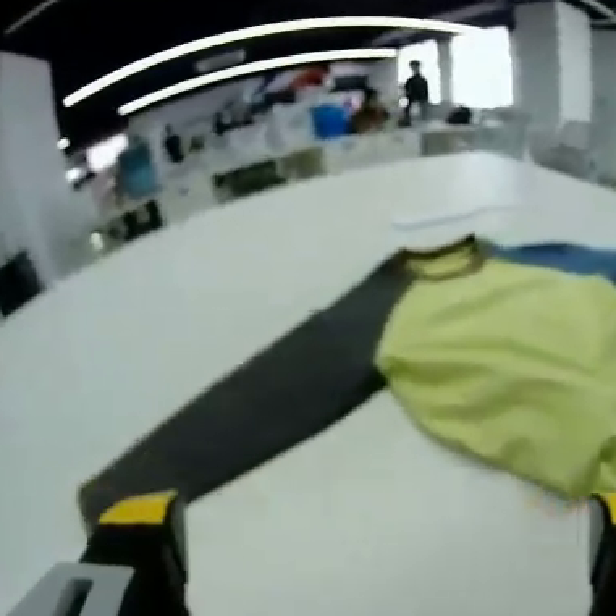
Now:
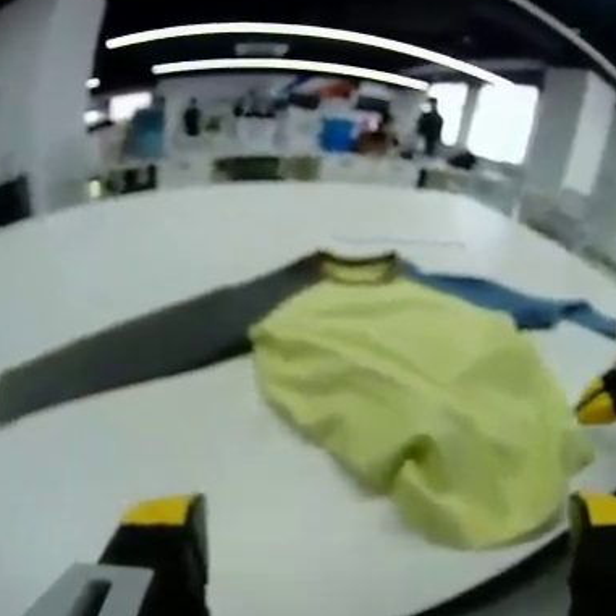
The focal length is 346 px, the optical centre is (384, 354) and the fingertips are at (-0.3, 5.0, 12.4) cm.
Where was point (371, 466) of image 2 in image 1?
[572, 480]
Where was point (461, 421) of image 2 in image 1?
out of view
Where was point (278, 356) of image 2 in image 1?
[424, 384]
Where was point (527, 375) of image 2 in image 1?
out of view
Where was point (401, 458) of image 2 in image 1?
[596, 463]
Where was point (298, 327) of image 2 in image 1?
[424, 344]
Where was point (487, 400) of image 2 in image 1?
out of view
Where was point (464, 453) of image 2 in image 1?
out of view
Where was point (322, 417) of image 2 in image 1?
[505, 443]
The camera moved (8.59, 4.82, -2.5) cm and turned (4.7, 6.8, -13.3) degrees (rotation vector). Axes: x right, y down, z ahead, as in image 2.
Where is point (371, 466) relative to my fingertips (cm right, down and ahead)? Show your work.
In image 1: (572, 480)
Lens distortion: too large to triangulate
Depth by eye ≈ 22.6 cm
Right of the camera ≈ -0.9 cm
Down from the camera ≈ 7.6 cm
Offset = (right, down, depth) − fingertips = (-0.9, 7.6, 22.6) − (-0.3, 5.0, 12.4) = (-0.6, 2.6, 10.2) cm
Between the fingers? no
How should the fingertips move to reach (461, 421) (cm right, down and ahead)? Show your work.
In image 1: out of view, so can't triangulate
Depth by eye ≈ 25.9 cm
Right of the camera ≈ 6.0 cm
Down from the camera ≈ 5.2 cm
Offset = (right, down, depth) − fingertips = (6.0, 5.2, 25.9) − (-0.3, 5.0, 12.4) = (6.3, 0.2, 13.5) cm
Between the fingers? no
